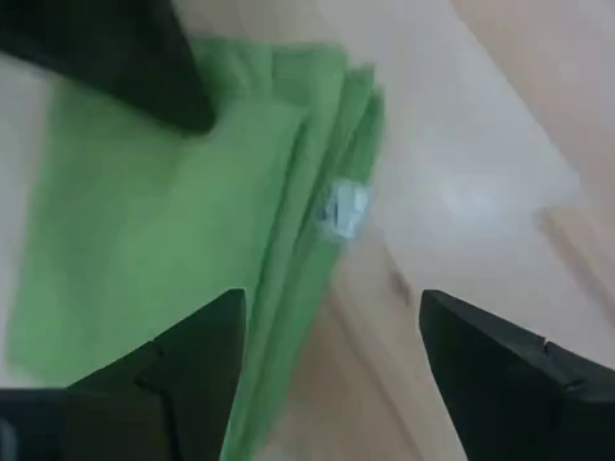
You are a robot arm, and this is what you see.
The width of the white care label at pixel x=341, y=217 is sixteen millimetres.
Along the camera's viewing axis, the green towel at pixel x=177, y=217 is one hundred seventy-one millimetres out.
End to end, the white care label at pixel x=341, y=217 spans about twenty-three millimetres.
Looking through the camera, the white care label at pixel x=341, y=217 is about one hundred sixty-three millimetres away.
